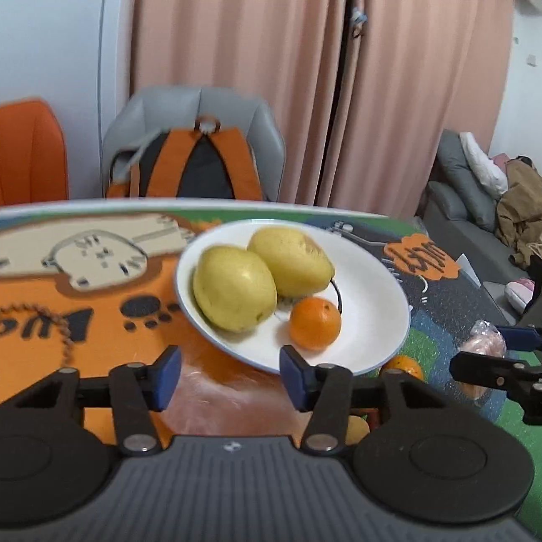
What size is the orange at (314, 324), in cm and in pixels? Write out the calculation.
Real span ≈ 4.0 cm
Opposite edges: (314, 297), (314, 350)
Span in pixels = 350 - 297 = 53 px
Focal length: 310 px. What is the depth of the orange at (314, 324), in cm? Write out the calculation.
Distance from the camera = focal length * real span / span in pixels = 310 * 4.0 / 53 = 23.4 cm
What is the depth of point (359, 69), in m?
1.203
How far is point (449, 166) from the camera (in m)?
1.568
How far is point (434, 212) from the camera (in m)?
1.686
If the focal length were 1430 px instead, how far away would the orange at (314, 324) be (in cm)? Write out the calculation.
Distance from the camera = focal length * real span / span in pixels = 1430 * 4.0 / 53 = 107.9 cm
